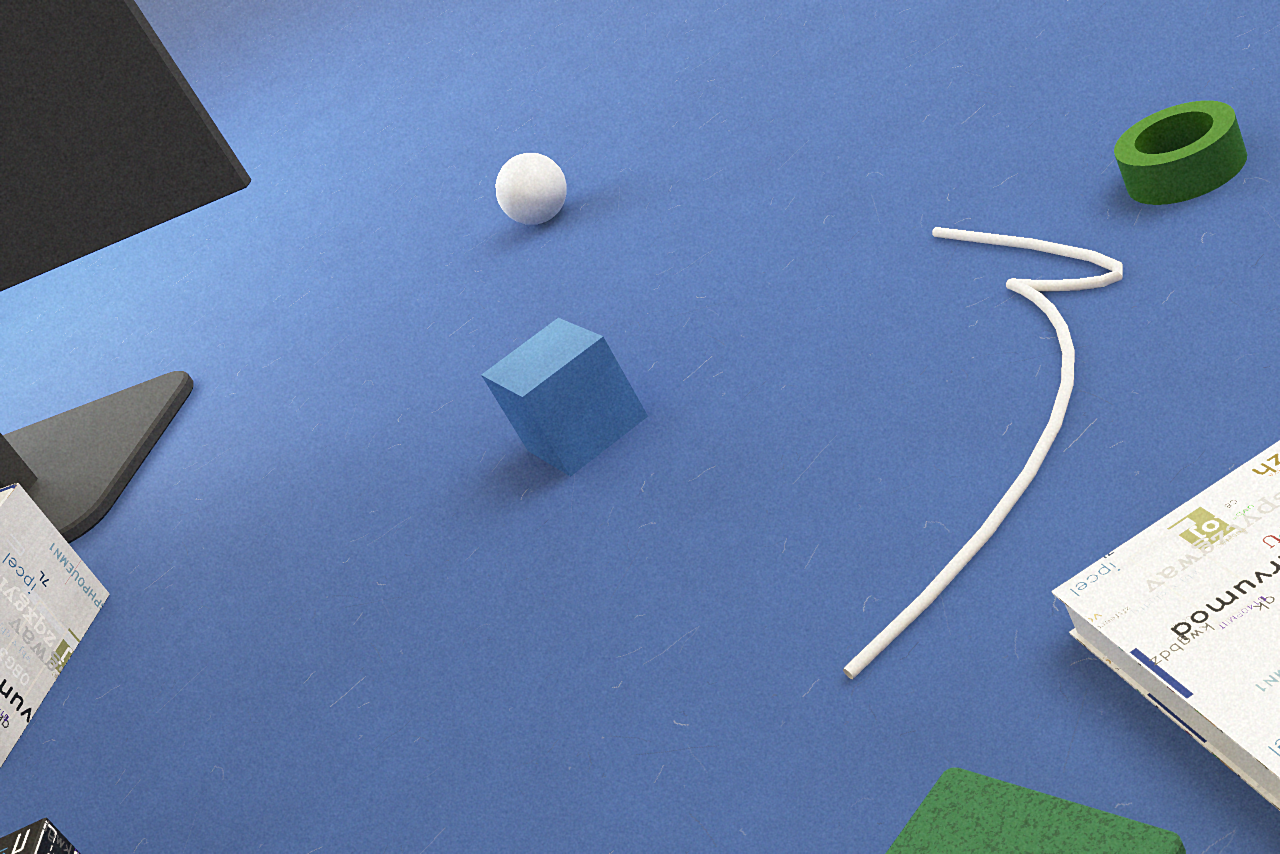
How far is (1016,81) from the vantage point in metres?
0.809

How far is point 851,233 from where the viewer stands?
75.6 centimetres

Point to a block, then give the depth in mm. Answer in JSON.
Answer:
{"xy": [565, 395], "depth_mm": 679}

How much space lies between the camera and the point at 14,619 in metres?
0.746

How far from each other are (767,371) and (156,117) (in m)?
0.358

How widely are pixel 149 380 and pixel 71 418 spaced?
0.061 meters

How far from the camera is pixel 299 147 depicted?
1386 millimetres

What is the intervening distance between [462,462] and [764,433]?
0.171 metres

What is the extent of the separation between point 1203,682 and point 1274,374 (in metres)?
0.158

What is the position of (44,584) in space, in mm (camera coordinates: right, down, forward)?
(-291, 77, 771)

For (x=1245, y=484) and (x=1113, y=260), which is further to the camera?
(x=1113, y=260)

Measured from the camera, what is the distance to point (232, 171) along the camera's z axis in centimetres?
82.6

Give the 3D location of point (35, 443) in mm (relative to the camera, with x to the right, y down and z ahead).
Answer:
(-395, 11, 1030)

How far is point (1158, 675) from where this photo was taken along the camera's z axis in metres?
0.420

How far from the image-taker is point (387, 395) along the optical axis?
33.64 inches

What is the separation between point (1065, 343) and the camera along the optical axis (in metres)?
0.590

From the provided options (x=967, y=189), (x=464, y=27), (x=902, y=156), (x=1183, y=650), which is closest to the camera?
(x=1183, y=650)

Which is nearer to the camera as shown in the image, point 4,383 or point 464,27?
point 4,383
